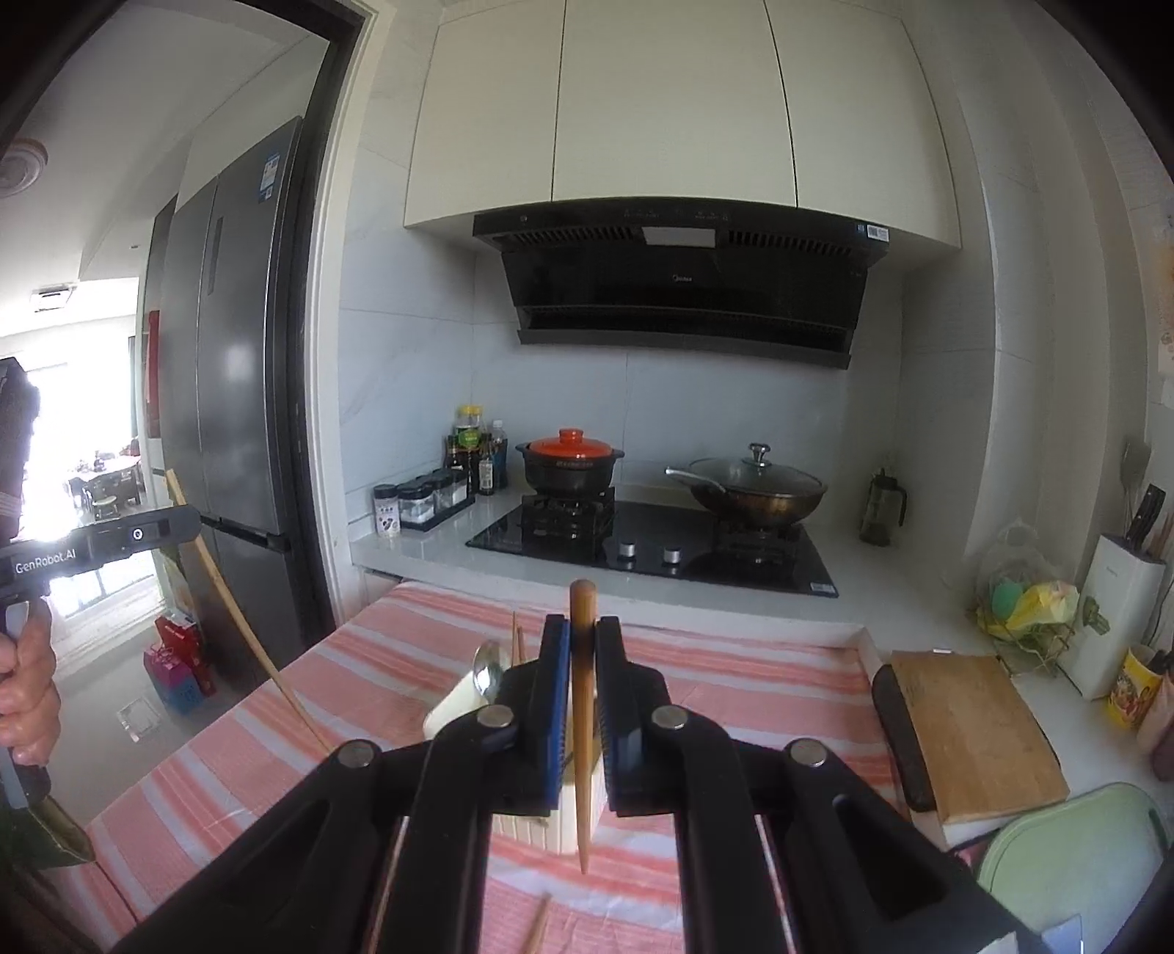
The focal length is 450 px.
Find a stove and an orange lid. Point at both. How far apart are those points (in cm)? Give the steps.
Stove: at (605, 531), depth ≈ 101.7 cm
Orange lid: at (569, 445), depth ≈ 99.3 cm
Gap across the image ≈ 20.8 cm
Depth gap = 101.7 - 99.3 = 2.4 cm
Straight-line distance = √(gap across the image² + depth gap²) = √(20.8² + 2.4²) = 20.9 cm
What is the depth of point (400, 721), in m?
0.492
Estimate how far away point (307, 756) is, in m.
0.404
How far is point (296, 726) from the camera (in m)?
0.447
